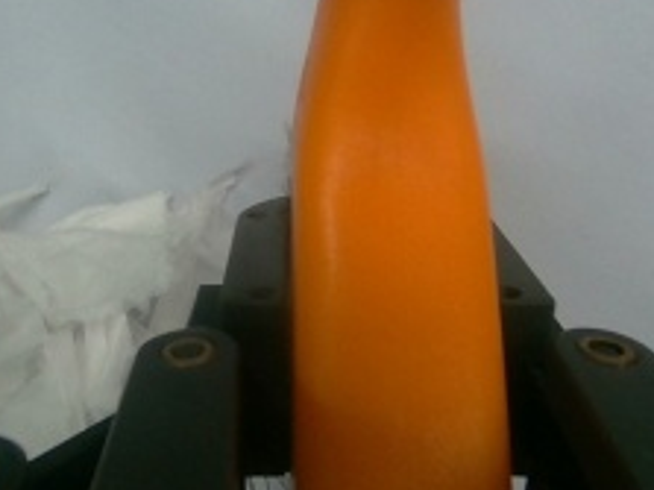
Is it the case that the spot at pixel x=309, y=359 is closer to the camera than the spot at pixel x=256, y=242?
yes

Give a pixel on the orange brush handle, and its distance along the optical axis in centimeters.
x=391, y=289, 7.3 centimeters

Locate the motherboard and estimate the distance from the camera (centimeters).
I can't see the motherboard here.

